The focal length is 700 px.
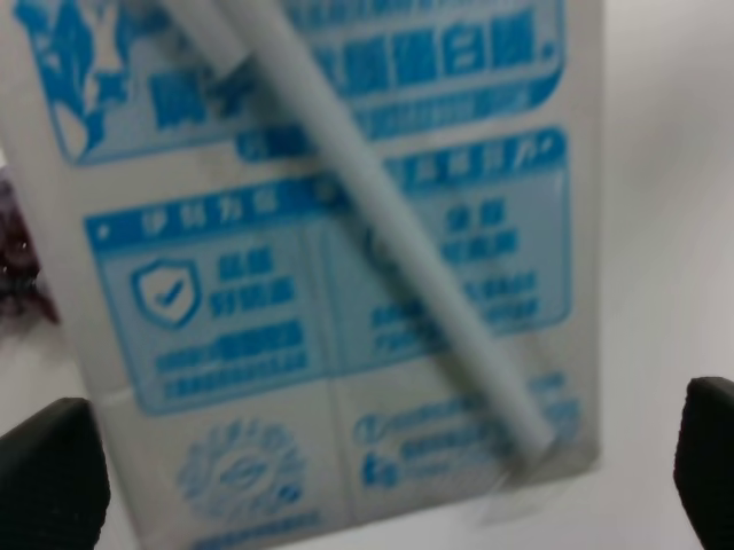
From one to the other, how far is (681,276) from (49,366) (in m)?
0.359

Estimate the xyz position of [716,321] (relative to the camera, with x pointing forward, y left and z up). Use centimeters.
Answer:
(35.8, -17.5, -2.3)

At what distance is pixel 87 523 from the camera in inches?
4.68

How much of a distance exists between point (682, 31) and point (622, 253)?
0.137 m

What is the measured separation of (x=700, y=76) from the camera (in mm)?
394

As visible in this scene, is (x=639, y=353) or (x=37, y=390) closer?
(x=639, y=353)

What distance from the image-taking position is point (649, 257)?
1.222 ft

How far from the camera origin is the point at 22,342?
42.6cm

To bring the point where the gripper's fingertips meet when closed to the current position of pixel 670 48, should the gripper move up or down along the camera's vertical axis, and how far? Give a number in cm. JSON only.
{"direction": "up", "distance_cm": 15.7}

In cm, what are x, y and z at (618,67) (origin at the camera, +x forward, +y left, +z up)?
(40.4, -14.2, 12.0)

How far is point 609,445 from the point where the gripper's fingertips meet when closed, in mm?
264

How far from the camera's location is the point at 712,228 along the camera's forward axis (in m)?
0.371

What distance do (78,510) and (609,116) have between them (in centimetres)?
35.9

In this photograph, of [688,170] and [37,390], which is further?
[37,390]

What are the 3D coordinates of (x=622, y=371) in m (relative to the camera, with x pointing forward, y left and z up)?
(0.359, -0.128, -0.049)

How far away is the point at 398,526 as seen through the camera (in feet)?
1.172

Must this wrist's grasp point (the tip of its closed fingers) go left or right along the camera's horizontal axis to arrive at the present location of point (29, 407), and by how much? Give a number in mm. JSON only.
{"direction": "left", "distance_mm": 203}

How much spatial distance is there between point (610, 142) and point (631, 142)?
11 millimetres

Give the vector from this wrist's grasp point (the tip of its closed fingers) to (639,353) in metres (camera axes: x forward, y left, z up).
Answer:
(0.240, -0.134, -0.011)

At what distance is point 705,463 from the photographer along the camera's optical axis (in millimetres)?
114

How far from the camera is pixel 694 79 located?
0.394 meters

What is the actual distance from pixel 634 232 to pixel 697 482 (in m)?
0.280

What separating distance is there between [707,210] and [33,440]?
0.358 meters

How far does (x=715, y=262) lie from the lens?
366 mm
